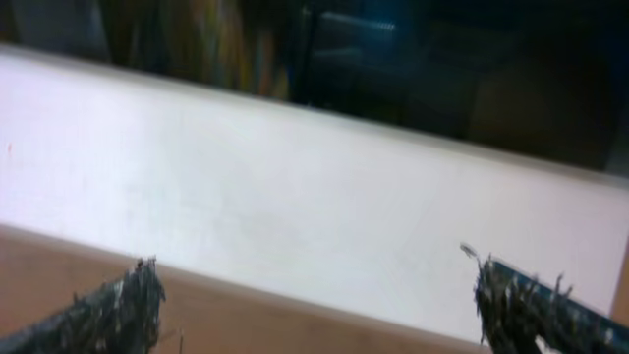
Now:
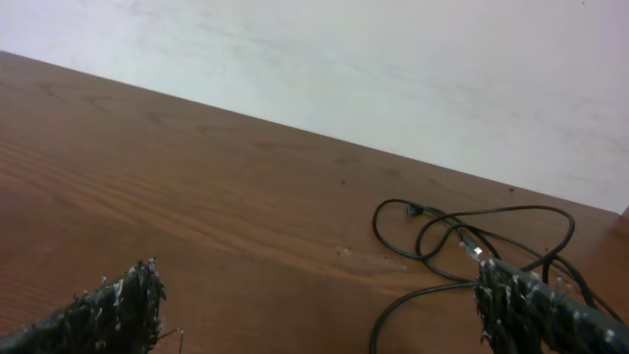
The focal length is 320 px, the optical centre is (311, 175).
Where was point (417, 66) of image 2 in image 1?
[373, 237]
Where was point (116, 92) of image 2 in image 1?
[97, 265]
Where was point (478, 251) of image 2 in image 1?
out of view
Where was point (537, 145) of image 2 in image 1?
hidden
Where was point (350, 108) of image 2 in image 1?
[318, 275]
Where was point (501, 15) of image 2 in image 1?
[434, 198]
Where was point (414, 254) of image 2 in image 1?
out of view
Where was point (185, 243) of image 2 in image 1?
out of view
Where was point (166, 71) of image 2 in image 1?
[149, 242]
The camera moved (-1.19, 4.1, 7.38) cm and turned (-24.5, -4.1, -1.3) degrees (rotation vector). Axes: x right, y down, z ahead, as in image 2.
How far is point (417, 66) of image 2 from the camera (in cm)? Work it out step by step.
In image 1: (373, 237)
Lens distortion: small
Without the rotation = (373, 237) rotated by (24.5, 4.1, 1.3) degrees = (398, 100)
Disparity in y = 100 - 66 = 34 px
Pixels from centre = 100 - 175 = -75 px
Depth = (focal length * move down - pixels from centre * move ahead) / disparity = (320 * 4.1 - (-75) * 7.38) / 34 = (1312 - (-553.5)) / 34 = 1865.5 / 34 = 54.9 cm
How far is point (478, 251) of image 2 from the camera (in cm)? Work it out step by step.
In image 1: out of view, so can't triangulate
Estimated depth: about 40.8 cm
